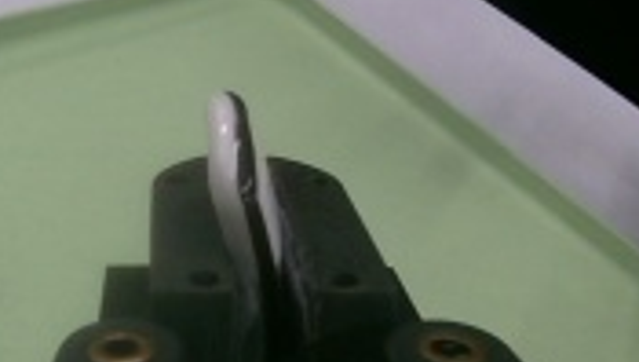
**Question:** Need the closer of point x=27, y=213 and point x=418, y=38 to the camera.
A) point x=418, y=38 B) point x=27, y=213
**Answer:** B

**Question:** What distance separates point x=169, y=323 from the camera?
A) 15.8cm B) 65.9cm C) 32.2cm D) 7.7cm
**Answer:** D

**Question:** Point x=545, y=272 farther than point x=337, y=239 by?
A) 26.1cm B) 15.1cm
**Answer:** A

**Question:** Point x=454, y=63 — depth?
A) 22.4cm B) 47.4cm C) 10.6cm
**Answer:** B

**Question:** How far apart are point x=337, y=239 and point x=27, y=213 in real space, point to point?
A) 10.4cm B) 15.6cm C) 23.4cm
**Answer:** B

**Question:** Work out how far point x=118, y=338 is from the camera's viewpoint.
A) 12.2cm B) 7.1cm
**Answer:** B

